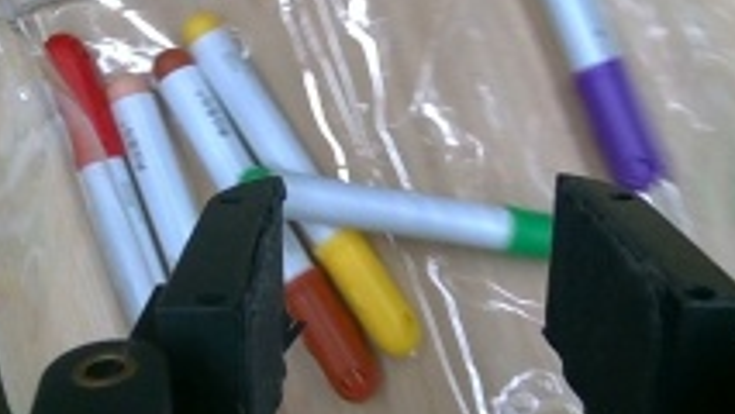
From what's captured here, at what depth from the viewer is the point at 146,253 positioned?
0.246 meters

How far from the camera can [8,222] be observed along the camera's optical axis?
255 mm

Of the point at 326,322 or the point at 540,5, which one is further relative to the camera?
the point at 540,5

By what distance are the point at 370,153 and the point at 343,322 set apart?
0.060 m

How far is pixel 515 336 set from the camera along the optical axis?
0.266m

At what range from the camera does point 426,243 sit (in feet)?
0.870

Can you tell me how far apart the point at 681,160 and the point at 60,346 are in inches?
9.03

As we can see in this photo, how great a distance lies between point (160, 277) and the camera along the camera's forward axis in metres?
0.247

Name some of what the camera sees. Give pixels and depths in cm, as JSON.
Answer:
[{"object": "green-capped marker", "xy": [402, 215], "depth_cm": 25.0}]

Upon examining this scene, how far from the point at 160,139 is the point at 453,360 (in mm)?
126

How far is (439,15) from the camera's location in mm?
271

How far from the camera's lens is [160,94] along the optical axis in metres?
0.257

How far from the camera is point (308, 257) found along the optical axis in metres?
0.252

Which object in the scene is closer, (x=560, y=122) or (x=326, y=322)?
(x=326, y=322)

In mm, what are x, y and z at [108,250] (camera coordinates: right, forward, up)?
(-86, 249, -14)

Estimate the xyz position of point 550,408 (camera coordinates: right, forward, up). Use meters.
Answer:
(0.064, 0.265, -0.070)
